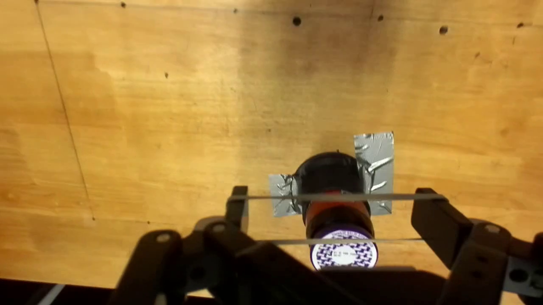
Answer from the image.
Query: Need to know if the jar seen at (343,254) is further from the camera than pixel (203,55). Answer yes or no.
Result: No
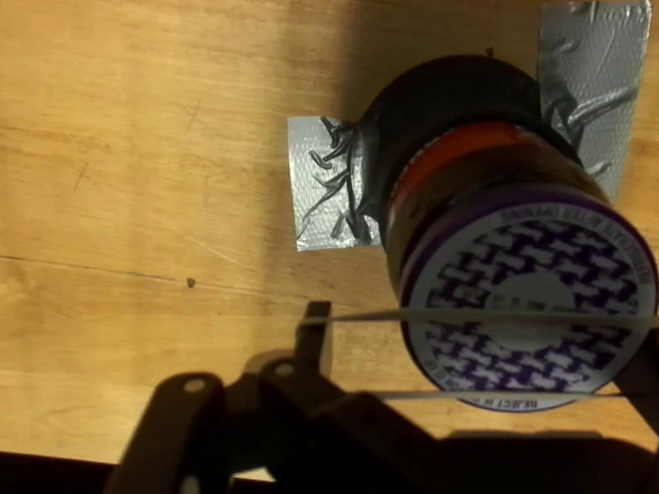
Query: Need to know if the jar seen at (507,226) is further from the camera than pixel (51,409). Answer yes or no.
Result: No
